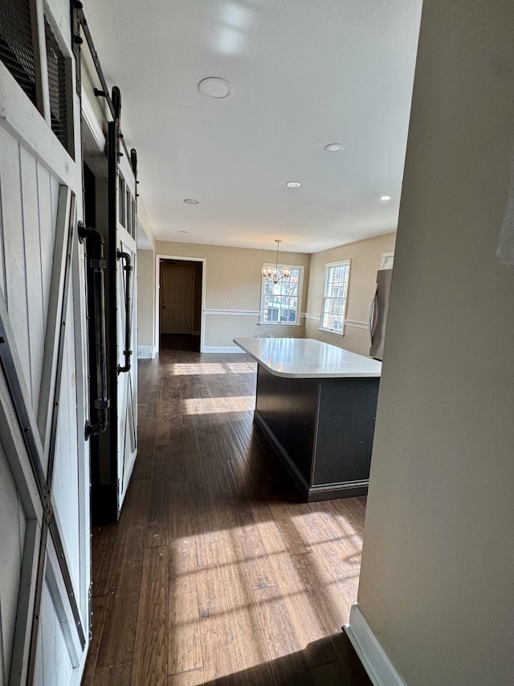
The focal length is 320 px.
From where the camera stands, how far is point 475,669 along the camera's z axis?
2.63ft

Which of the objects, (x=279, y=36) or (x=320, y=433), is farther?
(x=320, y=433)

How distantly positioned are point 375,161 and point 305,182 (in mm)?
765

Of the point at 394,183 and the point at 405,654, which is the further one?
the point at 394,183

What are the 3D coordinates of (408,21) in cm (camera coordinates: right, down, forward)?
(64, -135, 134)

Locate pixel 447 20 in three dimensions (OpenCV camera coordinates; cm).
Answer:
(56, -95, 94)

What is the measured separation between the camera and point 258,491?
235cm

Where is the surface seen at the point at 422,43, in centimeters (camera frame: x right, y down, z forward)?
(54, -98, 104)

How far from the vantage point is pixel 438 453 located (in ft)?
3.11

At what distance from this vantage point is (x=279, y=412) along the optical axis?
294cm

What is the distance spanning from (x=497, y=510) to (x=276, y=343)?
8.71ft

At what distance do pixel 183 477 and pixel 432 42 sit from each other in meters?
2.72

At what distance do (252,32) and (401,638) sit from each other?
246cm

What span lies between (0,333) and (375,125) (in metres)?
2.45

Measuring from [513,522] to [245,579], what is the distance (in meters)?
1.34

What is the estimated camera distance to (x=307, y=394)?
2.35m

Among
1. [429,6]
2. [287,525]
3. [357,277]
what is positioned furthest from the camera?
[357,277]

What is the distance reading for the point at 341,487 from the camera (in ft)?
7.64

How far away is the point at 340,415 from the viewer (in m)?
2.24

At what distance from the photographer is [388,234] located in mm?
5203

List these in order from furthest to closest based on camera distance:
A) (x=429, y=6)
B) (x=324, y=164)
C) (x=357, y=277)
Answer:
(x=357, y=277)
(x=324, y=164)
(x=429, y=6)

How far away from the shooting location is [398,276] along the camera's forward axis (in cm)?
114

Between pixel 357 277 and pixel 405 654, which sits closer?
pixel 405 654
